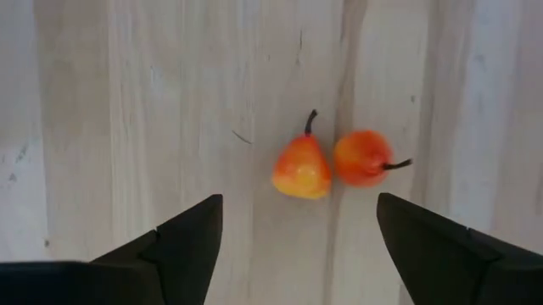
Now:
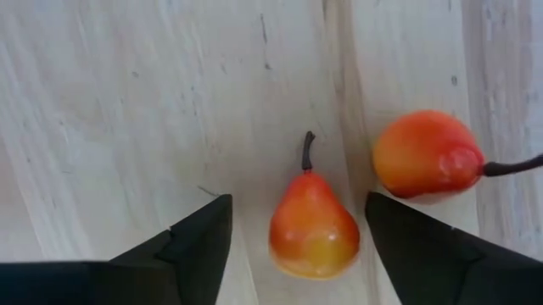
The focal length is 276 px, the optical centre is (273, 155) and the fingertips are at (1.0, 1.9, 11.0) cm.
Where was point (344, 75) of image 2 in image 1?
[344, 82]
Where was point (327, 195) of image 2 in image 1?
[316, 151]
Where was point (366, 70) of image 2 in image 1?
[359, 82]
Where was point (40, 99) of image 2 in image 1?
[142, 49]
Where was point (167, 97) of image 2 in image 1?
[227, 67]
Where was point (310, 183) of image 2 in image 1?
[307, 141]
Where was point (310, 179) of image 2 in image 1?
[308, 138]
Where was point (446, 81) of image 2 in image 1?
[408, 98]
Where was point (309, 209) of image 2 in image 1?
[303, 155]
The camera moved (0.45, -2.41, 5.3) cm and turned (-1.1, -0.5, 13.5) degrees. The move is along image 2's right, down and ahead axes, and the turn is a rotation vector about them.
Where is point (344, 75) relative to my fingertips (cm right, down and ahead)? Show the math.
In image 1: (344, 82)
Lens distortion: small
Corrected for the turn = (344, 82) rotated by (1.1, 0.5, -13.5) degrees = (327, 61)
Parallax in x = 327 - 344 = -17 px
Pixels from centre = 327 - 273 = 54 px
Depth = (focal length × move right - pixels from centre × move ahead) / parallax = (276 × 0.45 - 54 × 5.3) / (-17) = (124.2 - 286.2) / (-17) = -162 / (-17) = 9.5 cm
Right of the camera = (x - centre x) × depth / focal length = (344 - 273) × 9.5 / 276 = 2.4 cm
Down from the camera = (y - centre y) × depth / focal length = (75 - 155) × 9.5 / 276 = -2.8 cm
Offset = (right, down, depth) - fingertips = (2.4, -2.8, 9.5) - (1.0, 1.9, 11.0) = (1.4, -4.7, -1.5) cm
Between the fingers? no
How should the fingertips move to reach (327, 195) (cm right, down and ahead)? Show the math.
In image 1: (316, 151)
Lens distortion: small
Corrected for the turn = (316, 151) rotated by (1.1, 0.5, -13.5) degrees = (316, 136)
Parallax in y = 136 - 195 = -59 px
Pixels from centre = 136 - 155 = -19 px
Depth = (focal length × move down - pixels from centre × move ahead) / parallax = (276 × (-2.41) - (-19) × 5.3) / (-59) = (-665.16 - (-100.7)) / (-59) = -564.46 / (-59) = 9.6 cm
Right of the camera = (x - centre x) × depth / focal length = (327 - 273) × 9.6 / 276 = 1.9 cm
Down from the camera = (y - centre y) × depth / focal length = (195 - 155) × 9.6 / 276 = 1.4 cm
Offset = (right, down, depth) - fingertips = (1.9, 1.4, 9.6) - (1.0, 1.9, 11.0) = (0.9, -0.5, -1.4) cm
Between the fingers? yes
